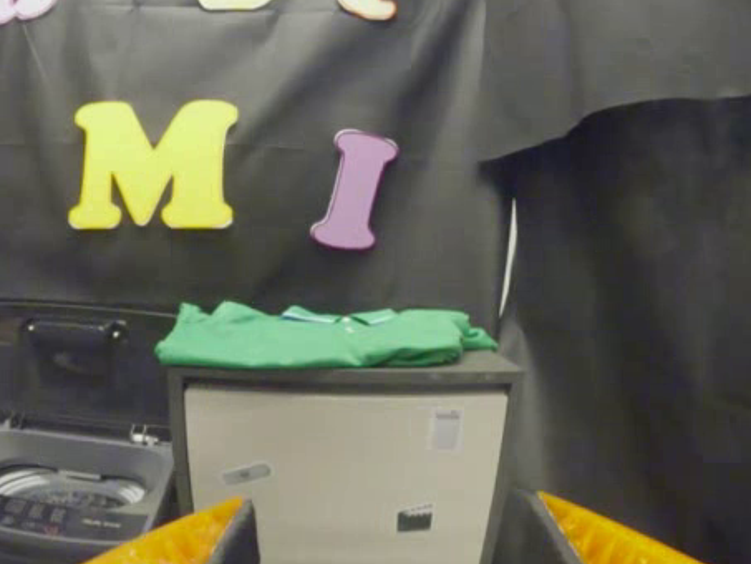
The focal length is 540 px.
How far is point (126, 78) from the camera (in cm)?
97.7
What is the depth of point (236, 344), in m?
0.540
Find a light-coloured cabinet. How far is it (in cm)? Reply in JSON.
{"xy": [358, 558], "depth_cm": 54.8}
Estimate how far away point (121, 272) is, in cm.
104.5
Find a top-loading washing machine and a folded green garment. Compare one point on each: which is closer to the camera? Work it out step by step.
Top-loading washing machine: pixel (42, 508), depth ≈ 52.0 cm
Folded green garment: pixel (319, 335), depth ≈ 58.1 cm
Compare the depths: 52.0 < 58.1
Closer: top-loading washing machine
